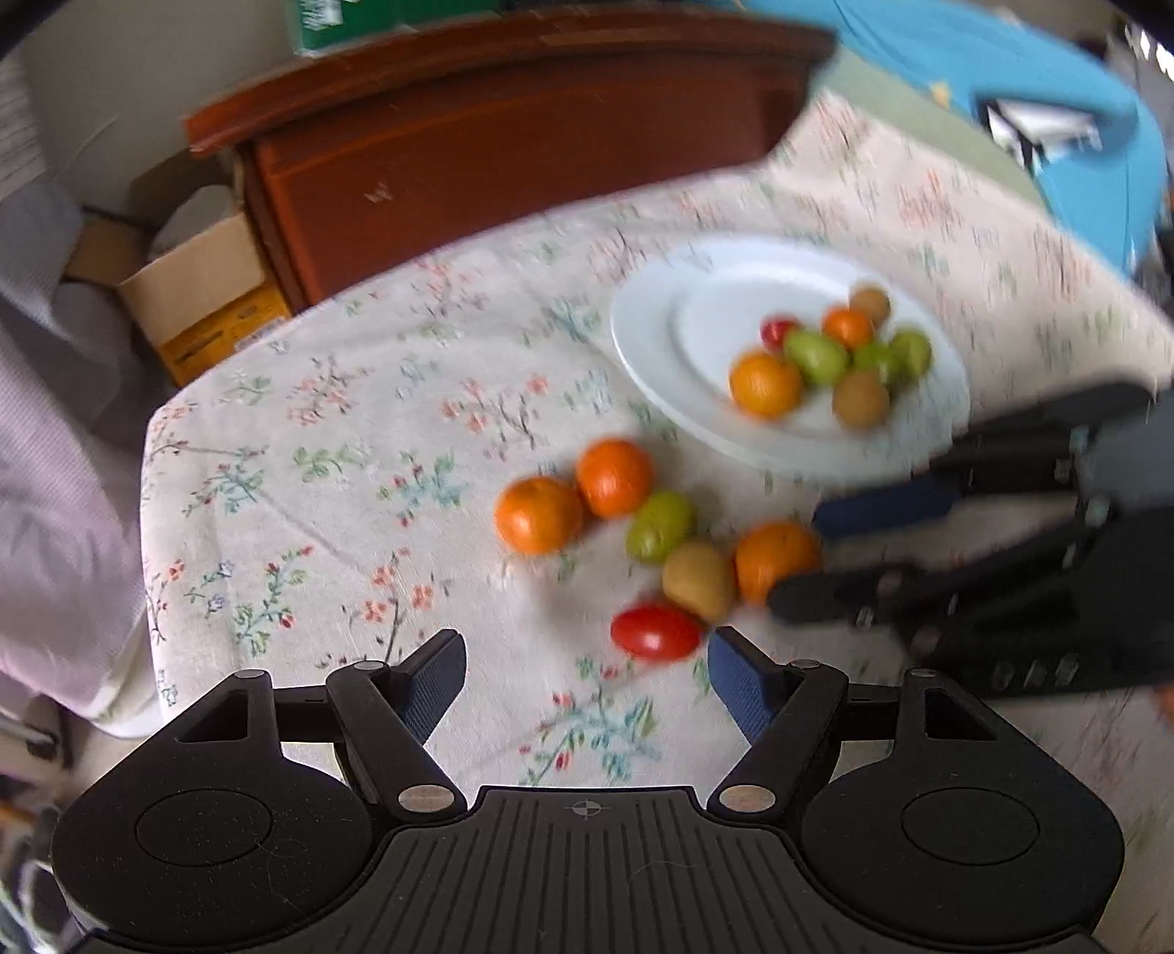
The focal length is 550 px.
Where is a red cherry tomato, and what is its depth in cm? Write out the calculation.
Position in the image: (656, 632)
Opposite edges: (657, 603), (657, 660)
Size in pixels = 660 − 603 = 57 px
Actual size ≈ 2.0 cm
Distance = focal length × actual size / size in pixels = 550 × 2.0 / 57 = 19.3 cm
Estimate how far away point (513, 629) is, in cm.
19.5
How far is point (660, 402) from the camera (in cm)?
23.8
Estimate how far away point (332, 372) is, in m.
0.28
